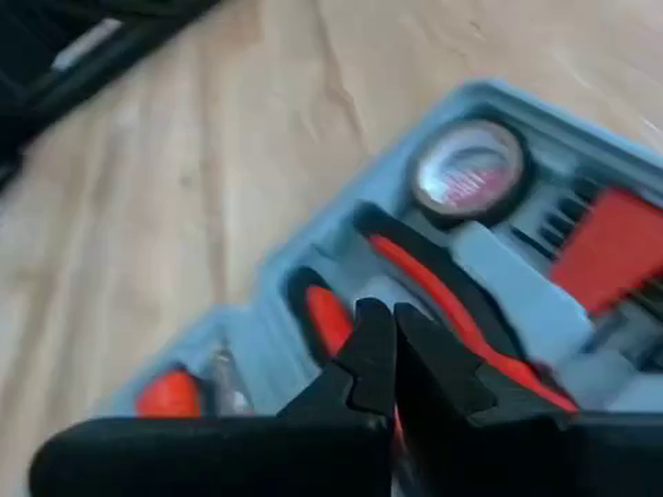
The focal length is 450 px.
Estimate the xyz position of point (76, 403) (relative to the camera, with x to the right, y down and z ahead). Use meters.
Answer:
(-0.130, 0.080, 0.234)

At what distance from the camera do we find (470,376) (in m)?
0.068

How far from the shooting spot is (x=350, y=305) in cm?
16.6

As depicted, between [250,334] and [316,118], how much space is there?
0.129 metres

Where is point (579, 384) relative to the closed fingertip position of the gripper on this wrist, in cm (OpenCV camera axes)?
(4.9, 1.7, 0.5)

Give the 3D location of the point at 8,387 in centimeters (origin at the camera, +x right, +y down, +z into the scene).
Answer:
(-19.2, 8.3, 27.4)

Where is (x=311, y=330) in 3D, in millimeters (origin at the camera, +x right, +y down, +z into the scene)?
(-7, 30, 163)

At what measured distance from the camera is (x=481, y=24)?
8.55 inches

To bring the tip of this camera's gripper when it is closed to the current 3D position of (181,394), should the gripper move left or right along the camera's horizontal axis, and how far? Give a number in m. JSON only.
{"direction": "left", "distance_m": 0.075}

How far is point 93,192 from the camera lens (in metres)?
0.348

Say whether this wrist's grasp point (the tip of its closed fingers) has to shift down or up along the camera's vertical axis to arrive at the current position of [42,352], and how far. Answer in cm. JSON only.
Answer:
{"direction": "down", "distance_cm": 4.3}

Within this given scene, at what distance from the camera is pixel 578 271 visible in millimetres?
122

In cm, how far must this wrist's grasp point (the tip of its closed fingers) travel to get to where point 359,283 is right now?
6.1

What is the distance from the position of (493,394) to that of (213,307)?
17.4 centimetres

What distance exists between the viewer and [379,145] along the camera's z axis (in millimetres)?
211

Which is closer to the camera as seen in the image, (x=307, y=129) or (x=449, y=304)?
(x=449, y=304)

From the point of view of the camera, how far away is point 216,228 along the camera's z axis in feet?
0.806

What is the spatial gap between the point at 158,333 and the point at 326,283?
0.339ft

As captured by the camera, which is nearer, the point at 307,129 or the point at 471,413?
the point at 471,413

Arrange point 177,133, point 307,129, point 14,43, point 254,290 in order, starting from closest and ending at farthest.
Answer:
point 254,290 < point 307,129 < point 177,133 < point 14,43

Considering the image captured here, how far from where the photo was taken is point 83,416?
225 mm

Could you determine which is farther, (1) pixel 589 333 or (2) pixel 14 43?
(2) pixel 14 43

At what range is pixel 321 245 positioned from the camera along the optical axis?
0.180 metres

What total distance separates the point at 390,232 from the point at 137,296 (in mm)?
161

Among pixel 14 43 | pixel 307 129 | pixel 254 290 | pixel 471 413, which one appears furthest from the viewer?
pixel 14 43

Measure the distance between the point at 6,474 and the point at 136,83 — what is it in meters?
0.323
